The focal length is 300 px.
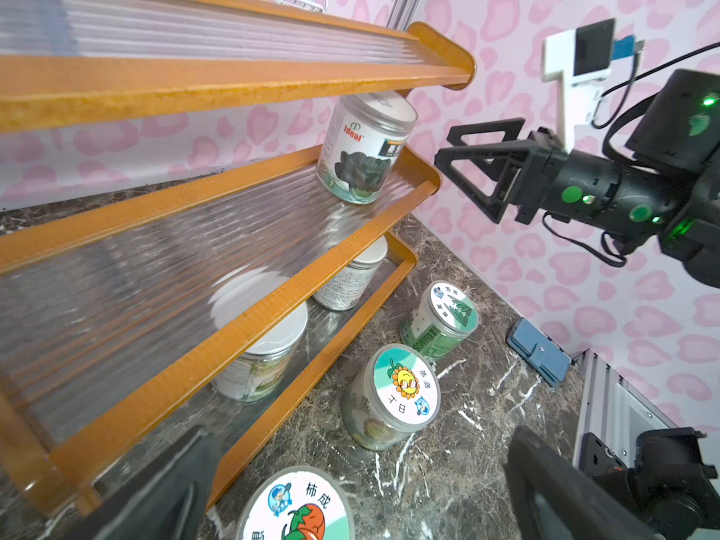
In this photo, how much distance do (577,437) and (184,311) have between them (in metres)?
0.59

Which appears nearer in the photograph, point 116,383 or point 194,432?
point 194,432

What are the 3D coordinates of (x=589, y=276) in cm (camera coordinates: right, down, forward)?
(47.1, 1.2, 62.0)

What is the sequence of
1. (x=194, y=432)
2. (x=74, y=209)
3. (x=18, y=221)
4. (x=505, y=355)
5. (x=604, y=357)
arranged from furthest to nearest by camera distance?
1. (x=604, y=357)
2. (x=505, y=355)
3. (x=74, y=209)
4. (x=18, y=221)
5. (x=194, y=432)

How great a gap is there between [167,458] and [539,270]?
29.40 inches

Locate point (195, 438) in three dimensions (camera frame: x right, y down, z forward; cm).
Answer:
(-4.6, 4.4, 8.4)

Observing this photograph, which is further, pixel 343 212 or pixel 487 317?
pixel 487 317

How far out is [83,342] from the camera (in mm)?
167

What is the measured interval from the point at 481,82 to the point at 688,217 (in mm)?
494

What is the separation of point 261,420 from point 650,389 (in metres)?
0.77

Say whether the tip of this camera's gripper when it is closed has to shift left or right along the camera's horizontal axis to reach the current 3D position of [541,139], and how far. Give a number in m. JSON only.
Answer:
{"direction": "right", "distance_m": 0.151}

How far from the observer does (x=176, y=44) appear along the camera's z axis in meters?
0.12

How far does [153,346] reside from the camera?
179mm

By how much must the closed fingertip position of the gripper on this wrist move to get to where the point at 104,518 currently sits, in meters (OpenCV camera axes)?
(-0.050, -0.005, -0.036)

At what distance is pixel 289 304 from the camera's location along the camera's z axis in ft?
0.76

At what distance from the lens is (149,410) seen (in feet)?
0.51

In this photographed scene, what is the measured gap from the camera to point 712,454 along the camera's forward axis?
0.34 meters

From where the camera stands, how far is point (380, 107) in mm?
288

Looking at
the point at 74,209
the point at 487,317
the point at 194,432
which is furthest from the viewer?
the point at 487,317

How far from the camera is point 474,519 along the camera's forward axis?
1.131ft

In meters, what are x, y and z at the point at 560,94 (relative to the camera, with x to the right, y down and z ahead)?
(0.161, -0.132, 0.243)

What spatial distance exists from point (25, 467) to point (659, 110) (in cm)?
42.6

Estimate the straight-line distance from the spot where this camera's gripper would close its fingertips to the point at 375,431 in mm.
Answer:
248

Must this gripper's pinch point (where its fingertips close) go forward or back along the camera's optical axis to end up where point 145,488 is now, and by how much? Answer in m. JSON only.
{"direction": "back", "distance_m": 0.029}

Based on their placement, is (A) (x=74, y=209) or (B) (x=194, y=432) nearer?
(B) (x=194, y=432)

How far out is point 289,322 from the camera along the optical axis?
0.27m

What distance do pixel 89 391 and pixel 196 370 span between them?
0.160 feet
